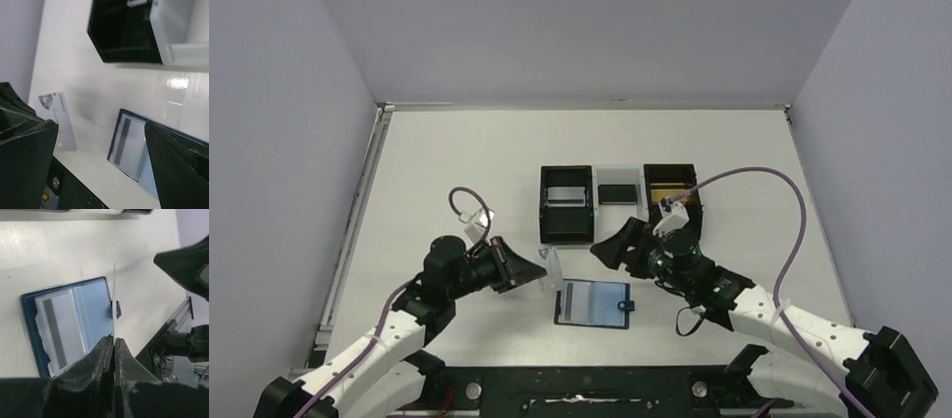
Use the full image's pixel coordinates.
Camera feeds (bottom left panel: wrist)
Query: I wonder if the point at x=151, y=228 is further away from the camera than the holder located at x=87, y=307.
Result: Yes.
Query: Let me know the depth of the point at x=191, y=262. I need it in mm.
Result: 272
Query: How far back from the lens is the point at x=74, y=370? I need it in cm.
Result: 8.5
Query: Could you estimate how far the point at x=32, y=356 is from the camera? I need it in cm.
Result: 23.9
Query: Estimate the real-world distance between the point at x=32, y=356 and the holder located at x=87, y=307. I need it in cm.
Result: 10.3
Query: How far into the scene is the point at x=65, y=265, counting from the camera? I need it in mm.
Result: 283
